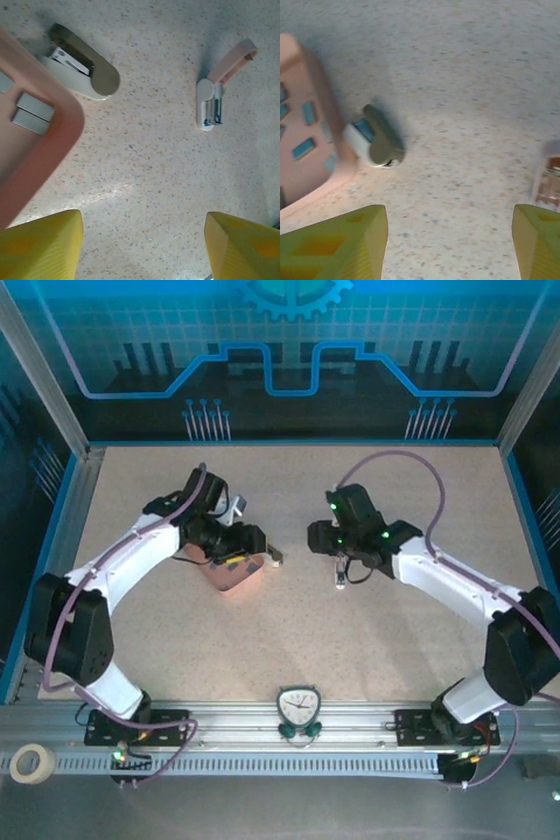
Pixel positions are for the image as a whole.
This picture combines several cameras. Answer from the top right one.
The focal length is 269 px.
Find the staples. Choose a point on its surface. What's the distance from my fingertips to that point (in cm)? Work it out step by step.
Where the fingertips would meet: pixel (449, 218), depth ≈ 9.3 cm
Staples: pixel (302, 148), depth ≈ 29.2 cm
Forward = object depth − fingertip depth = 29.2 − 9.3 = 19.9 cm
Right of the fingertips ≈ -15.8 cm
Down from the fingertips ≈ -0.1 cm
Straight-line distance = √(forward² + right² + down²) = √(19.9² + (-15.8)² + (-0.1)²) = 25.4 cm
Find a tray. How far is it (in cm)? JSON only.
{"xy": [294, 44], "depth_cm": 30.5}
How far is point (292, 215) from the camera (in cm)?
28.2
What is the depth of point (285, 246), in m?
0.064
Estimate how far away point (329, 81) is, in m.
0.314
